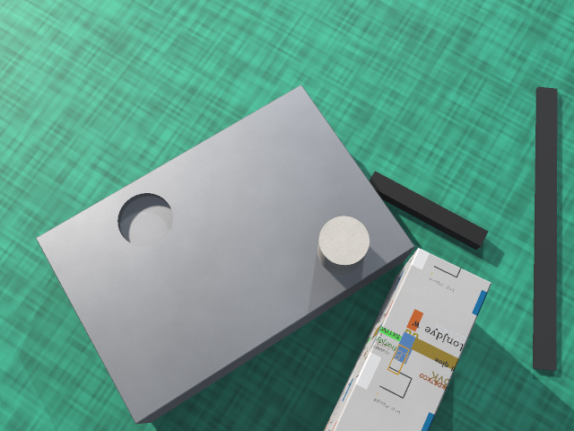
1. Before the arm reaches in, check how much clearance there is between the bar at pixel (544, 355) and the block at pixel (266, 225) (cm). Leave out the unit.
9
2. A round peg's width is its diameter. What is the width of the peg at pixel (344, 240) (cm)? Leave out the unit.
3
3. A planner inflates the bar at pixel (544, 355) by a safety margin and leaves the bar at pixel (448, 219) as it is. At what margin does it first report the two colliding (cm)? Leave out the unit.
3
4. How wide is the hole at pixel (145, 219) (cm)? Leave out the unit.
3
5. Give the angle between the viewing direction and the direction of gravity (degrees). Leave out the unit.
16
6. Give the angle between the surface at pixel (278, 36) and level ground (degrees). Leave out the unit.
0
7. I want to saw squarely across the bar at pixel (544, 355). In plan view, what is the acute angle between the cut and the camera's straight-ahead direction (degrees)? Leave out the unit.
83
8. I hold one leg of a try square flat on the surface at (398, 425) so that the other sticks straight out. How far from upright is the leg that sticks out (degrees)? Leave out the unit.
0
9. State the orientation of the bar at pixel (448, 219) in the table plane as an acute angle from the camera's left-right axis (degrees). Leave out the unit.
30
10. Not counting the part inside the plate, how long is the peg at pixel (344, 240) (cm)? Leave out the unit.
3
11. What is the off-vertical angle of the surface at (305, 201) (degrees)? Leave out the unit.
90
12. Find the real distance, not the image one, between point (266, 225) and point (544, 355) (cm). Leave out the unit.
20
